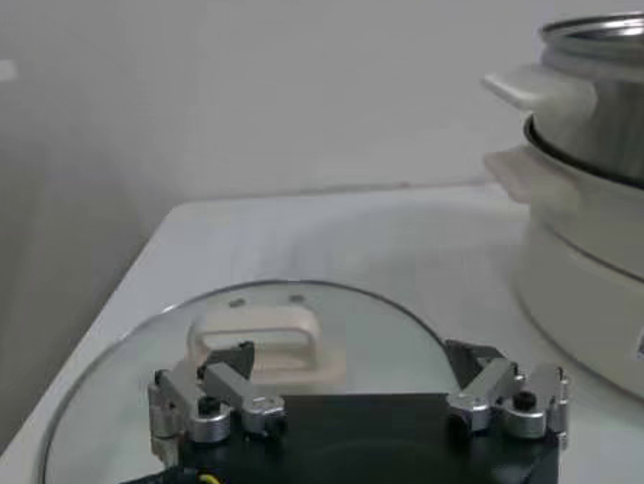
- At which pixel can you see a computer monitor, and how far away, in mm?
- No computer monitor visible.
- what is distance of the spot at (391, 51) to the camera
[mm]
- 577 millimeters.
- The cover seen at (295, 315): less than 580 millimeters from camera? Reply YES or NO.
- YES.
